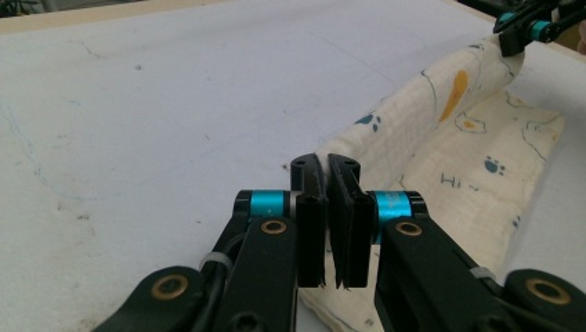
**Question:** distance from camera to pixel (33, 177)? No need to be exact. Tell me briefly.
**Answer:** The range from the camera to pixel (33, 177) is 0.16 meters.

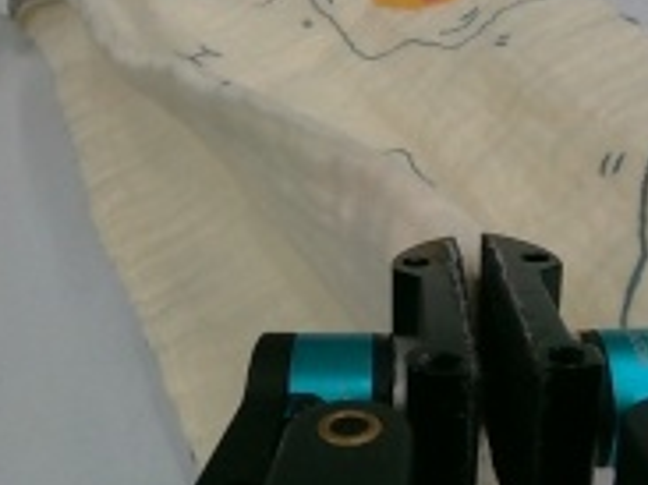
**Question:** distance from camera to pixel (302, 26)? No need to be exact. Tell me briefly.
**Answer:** The range from the camera to pixel (302, 26) is 0.24 meters.

